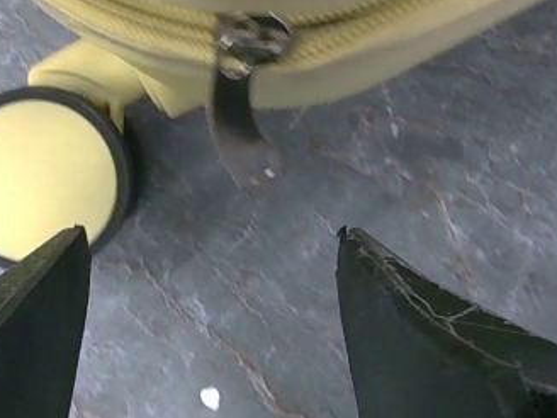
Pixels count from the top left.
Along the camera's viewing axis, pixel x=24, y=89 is 18.0 centimeters out.
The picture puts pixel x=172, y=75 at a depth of 14.7 centimeters.
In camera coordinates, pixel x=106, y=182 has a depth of 18.3 centimeters.
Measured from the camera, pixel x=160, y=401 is 22.8 centimeters away.
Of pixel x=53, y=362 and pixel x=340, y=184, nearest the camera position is pixel x=53, y=362.
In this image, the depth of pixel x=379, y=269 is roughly 11.8 centimeters.
